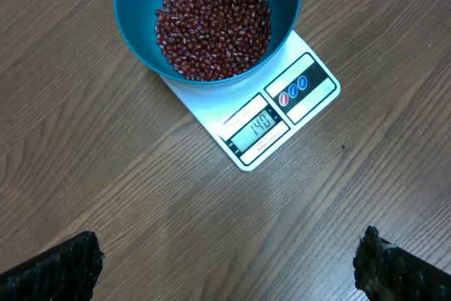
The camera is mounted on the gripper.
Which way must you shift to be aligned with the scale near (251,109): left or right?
My answer: right.
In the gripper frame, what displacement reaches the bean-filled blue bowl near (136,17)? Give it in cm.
Go 9.6 cm left, 7.4 cm up and 22.8 cm forward.
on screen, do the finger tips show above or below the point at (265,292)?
In the shot, the finger tips are above the point at (265,292).
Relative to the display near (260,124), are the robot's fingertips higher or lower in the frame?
In the frame, the robot's fingertips appear lower than the display near (260,124).
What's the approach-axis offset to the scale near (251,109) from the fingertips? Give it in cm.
Still 23.0 cm.
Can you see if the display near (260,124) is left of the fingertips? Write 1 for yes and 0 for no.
0
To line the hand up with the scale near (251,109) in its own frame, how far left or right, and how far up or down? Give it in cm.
The alignment correction needed for the scale near (251,109) in the gripper's own frame is 2.2 cm right and 2.3 cm down.
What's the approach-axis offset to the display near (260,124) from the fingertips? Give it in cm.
22.5 cm along the approach axis.
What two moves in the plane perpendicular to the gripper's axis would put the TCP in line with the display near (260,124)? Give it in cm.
Aligning the claw with the display near (260,124) in the gripper's own frame takes 3.2 cm right and 3.9 cm down.
